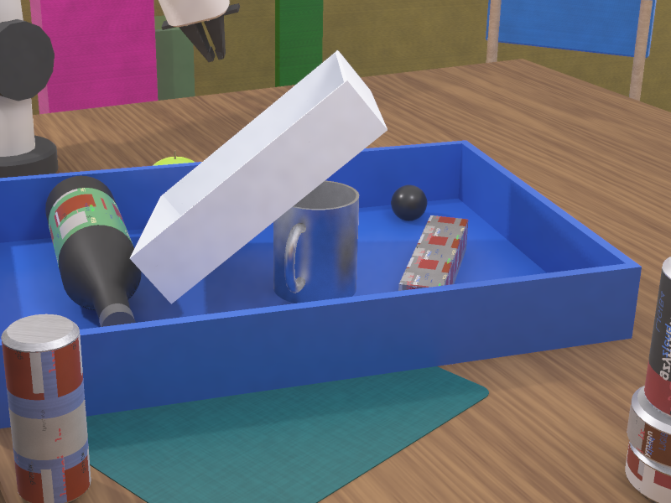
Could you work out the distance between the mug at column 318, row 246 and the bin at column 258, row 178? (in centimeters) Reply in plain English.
They're about 12.9 cm apart.

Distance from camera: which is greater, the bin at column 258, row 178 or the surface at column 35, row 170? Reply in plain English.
The surface at column 35, row 170 is farther.

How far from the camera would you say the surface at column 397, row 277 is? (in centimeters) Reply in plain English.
The surface at column 397, row 277 sits about 119.6 cm away.

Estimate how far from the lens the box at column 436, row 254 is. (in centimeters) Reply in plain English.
Roughly 116.1 cm.

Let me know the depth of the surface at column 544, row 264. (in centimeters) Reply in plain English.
Approximately 121.8 cm.

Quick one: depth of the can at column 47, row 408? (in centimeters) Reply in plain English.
That's 78.7 cm.

